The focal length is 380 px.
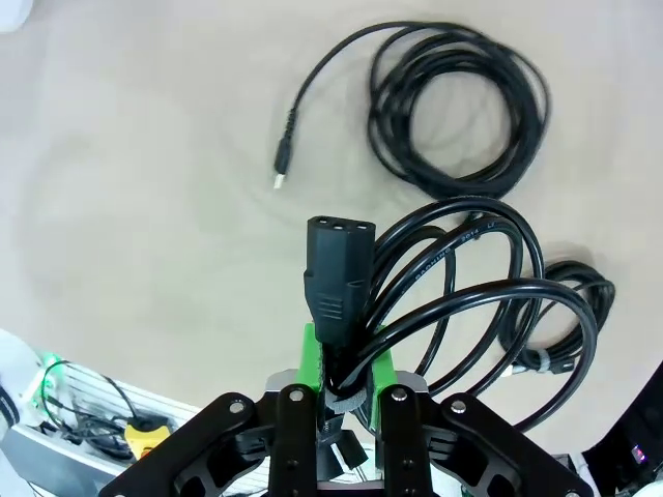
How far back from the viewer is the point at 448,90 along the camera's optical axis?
0.246 m

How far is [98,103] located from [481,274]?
351 millimetres

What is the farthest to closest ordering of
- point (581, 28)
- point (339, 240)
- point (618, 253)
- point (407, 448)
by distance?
1. point (618, 253)
2. point (581, 28)
3. point (339, 240)
4. point (407, 448)

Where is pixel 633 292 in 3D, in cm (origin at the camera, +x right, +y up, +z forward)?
(32.9, -3.8, 32.0)

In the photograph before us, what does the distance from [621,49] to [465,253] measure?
0.240 metres

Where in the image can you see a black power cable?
(335, 271)

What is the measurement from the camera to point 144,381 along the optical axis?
362 mm

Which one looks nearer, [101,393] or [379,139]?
[379,139]

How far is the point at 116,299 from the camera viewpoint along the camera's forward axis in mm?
318

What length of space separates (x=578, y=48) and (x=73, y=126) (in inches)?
16.65

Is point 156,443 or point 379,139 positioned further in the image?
point 156,443

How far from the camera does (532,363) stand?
33.3 cm

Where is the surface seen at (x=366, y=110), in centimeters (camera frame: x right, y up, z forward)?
(2.3, 10.5, 25.3)

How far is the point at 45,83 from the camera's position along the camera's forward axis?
0.230 metres

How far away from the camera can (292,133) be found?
0.247m

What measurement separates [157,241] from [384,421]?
264 mm

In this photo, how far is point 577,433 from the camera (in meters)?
0.417

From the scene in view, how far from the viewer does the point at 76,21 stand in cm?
21.1
